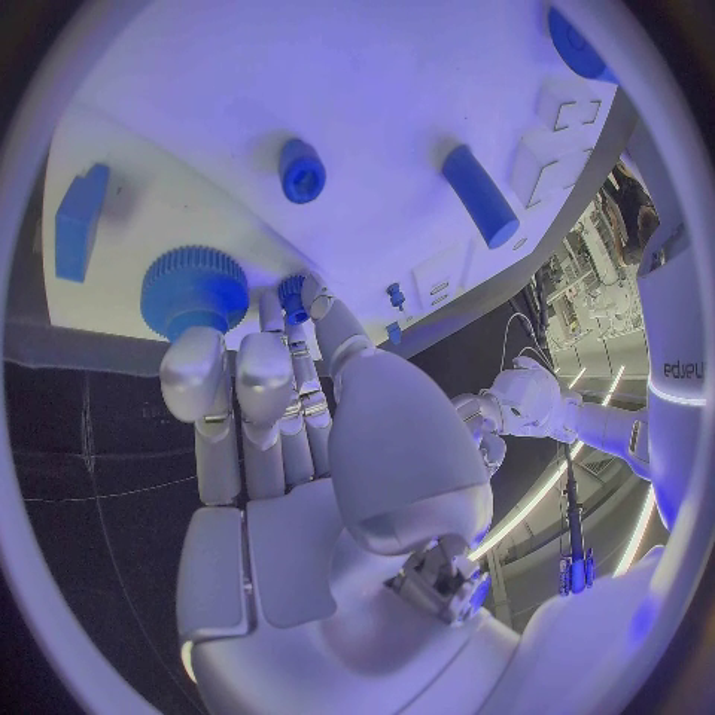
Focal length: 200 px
Operator: Depth of the round blue stud seen at (x=303, y=170) from the viewer? Answer in cm.
Robot: About 4.5 cm.
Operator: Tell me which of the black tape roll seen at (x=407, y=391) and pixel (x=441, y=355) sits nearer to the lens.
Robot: No black tape roll in this image.
Operator: Which one's nearer, pixel (x=219, y=323) or pixel (x=268, y=297)?
Robot: Pixel (x=219, y=323).
Operator: Please report the distance between the lens and pixel (x=450, y=365). Answer in cm.
Robot: About 75.0 cm.
